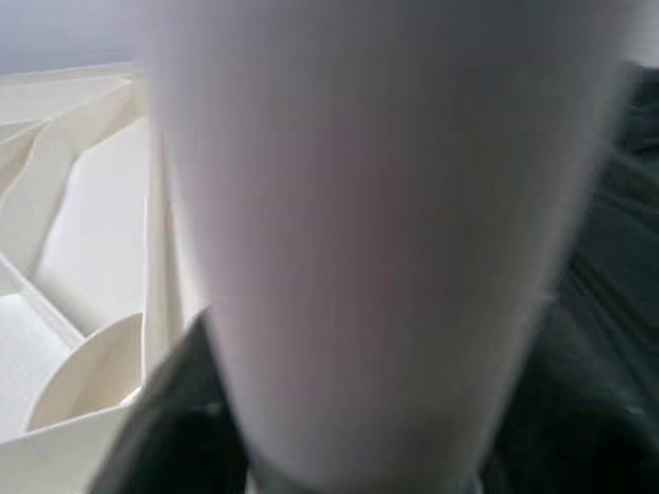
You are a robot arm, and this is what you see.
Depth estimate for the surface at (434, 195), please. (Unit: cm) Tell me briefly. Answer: From the lens, the surface at (434, 195) is about 5.1 cm away.
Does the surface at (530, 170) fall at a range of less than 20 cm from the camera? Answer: Yes
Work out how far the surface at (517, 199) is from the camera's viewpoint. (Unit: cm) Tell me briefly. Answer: In this image, the depth of the surface at (517, 199) is roughly 6.9 cm.
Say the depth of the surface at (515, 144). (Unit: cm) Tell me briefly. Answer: The camera is separated from the surface at (515, 144) by 6.0 cm.
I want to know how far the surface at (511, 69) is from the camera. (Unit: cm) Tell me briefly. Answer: The estimated depth of the surface at (511, 69) from the camera is 5.2 cm.
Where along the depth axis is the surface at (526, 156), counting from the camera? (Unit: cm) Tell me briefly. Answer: From the viewpoint of this photo, the surface at (526, 156) is 6.8 cm away.
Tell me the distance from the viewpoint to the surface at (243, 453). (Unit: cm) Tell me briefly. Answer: The surface at (243, 453) has a depth from the camera of 6.3 cm.
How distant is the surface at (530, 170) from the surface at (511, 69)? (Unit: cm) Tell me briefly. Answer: From the surface at (511, 69) to the surface at (530, 170) it is 2.5 cm.
